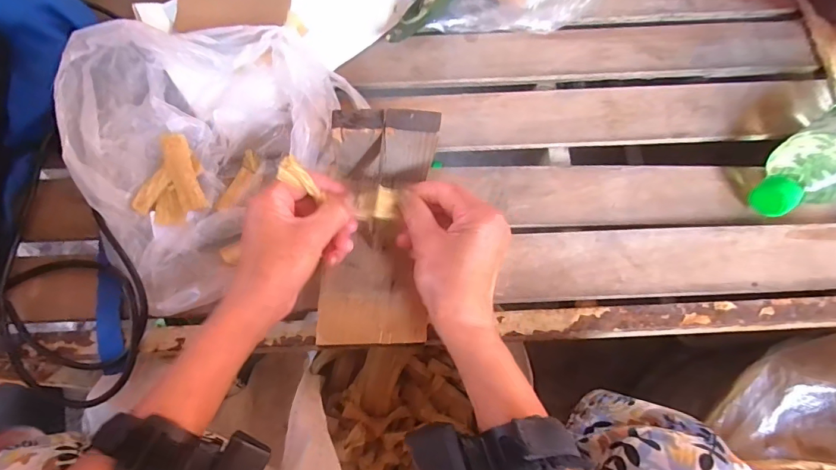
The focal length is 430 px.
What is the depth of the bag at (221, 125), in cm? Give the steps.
Edge pixels: (53, 106), (368, 106)
Actual size ≈ 26.5 cm
Size in pixels = 368 - 53 = 315 px
Depth = focal length * actual size / size in pixels = 430 * 26.5 / 315 = 36.2 cm
